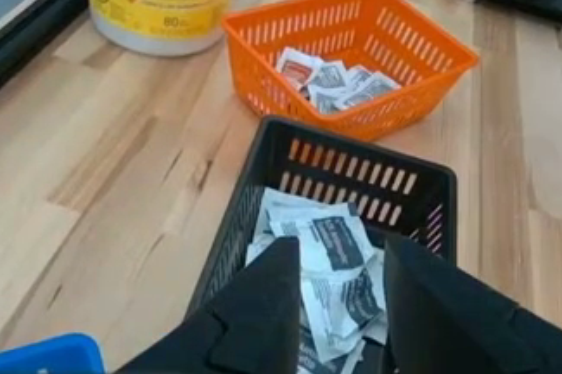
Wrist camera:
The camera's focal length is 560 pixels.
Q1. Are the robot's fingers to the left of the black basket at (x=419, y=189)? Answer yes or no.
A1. Yes

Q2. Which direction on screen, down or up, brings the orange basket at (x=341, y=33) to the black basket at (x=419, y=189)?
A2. Down

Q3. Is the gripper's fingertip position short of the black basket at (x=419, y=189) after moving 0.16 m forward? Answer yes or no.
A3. Yes

